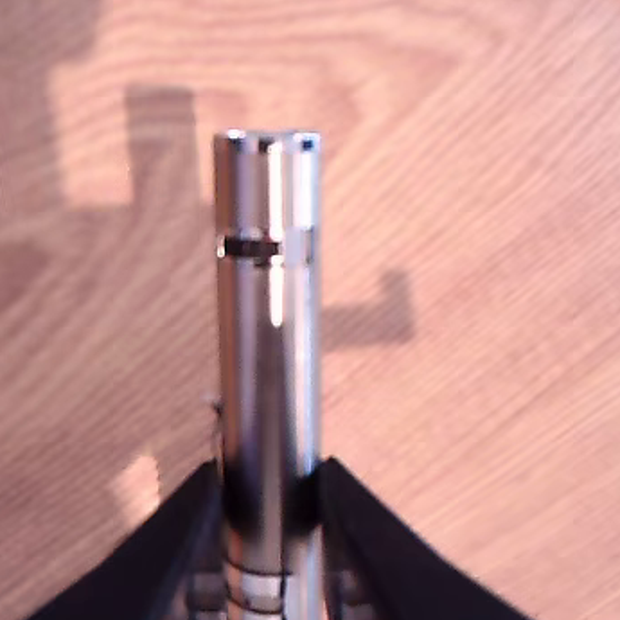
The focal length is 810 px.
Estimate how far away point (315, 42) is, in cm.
21.4
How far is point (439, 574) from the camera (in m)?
0.092
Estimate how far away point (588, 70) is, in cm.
23.0
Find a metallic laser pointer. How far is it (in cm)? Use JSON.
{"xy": [266, 171], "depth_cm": 10.7}
